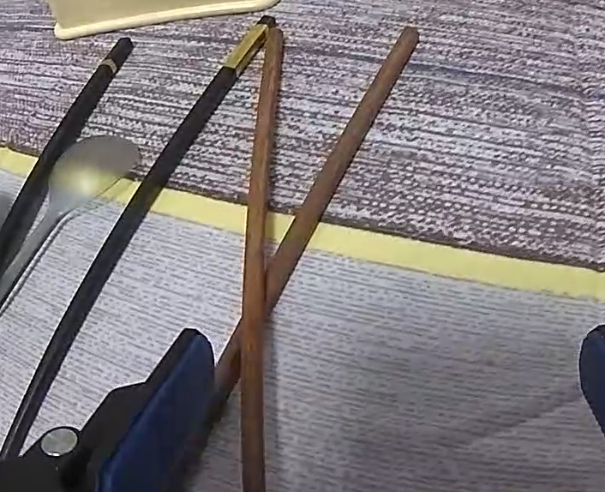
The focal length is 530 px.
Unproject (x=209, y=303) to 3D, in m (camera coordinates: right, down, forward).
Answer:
(-0.029, 0.018, 0.161)

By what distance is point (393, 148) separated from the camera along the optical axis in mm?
186

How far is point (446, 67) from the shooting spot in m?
0.21

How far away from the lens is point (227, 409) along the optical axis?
142mm

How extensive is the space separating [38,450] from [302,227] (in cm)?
11.3

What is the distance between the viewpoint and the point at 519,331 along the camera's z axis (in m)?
0.14

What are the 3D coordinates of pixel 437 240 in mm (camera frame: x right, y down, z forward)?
(42, -2, 163)

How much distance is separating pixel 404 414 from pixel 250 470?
44 millimetres

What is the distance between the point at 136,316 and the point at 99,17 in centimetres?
17.7

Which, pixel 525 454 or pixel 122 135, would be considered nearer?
pixel 525 454

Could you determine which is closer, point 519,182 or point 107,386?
point 107,386

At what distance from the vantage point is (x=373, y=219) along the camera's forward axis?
0.17 m

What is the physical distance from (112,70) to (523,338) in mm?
208

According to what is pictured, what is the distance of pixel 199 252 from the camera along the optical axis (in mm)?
172

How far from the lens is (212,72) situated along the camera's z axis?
0.730 ft

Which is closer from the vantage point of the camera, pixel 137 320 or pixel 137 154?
pixel 137 320

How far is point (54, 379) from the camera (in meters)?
0.15

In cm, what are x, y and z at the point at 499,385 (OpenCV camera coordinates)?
(5.2, 3.9, 13.4)

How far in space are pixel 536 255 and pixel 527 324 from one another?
0.03 metres

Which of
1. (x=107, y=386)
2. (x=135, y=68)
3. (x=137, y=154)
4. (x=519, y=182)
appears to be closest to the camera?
(x=107, y=386)

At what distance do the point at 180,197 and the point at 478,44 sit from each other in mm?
145

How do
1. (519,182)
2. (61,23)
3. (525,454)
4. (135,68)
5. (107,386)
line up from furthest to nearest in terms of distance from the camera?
(61,23) > (135,68) > (519,182) > (107,386) > (525,454)

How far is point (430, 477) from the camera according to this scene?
0.12m
